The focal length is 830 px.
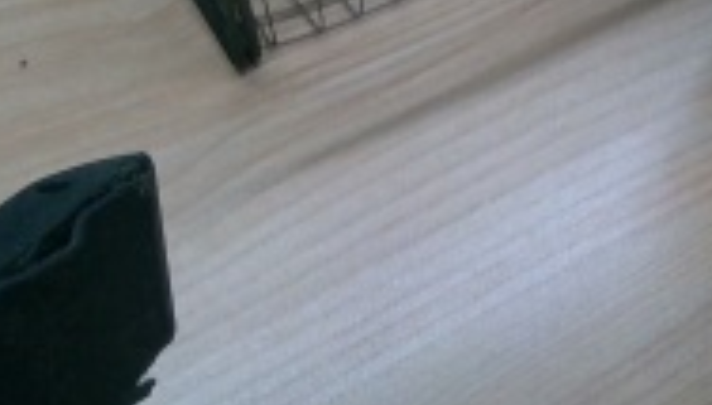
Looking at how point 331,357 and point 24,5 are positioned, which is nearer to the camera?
point 331,357

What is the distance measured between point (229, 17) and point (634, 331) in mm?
122

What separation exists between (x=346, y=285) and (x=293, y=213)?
0.077 ft

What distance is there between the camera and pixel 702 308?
175 millimetres

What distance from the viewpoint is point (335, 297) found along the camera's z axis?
18.7cm

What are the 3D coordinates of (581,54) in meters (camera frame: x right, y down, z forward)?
(0.062, -0.040, 0.218)

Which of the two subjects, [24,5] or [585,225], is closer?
[585,225]

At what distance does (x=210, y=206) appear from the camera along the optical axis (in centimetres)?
20.3

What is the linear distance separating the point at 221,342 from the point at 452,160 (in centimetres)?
6.8

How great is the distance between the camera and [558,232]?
0.189 m

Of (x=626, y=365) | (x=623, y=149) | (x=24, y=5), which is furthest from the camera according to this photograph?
(x=24, y=5)

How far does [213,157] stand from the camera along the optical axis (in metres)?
0.211

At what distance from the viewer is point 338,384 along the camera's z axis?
17.6 cm

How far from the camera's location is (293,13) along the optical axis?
0.770 ft

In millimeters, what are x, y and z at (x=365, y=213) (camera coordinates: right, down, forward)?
(3, 2, 197)

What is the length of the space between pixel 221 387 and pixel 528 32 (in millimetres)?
123

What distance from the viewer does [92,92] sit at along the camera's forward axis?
22.6 cm

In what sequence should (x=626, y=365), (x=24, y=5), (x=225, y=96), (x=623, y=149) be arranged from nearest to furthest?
(x=626, y=365)
(x=623, y=149)
(x=225, y=96)
(x=24, y=5)

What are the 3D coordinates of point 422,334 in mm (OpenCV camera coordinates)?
(15, 28, 180)

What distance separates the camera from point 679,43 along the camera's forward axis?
8.54 inches

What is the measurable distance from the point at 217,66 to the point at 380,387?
10.1 centimetres

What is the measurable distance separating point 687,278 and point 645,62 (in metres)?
0.066

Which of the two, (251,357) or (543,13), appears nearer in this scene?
(251,357)
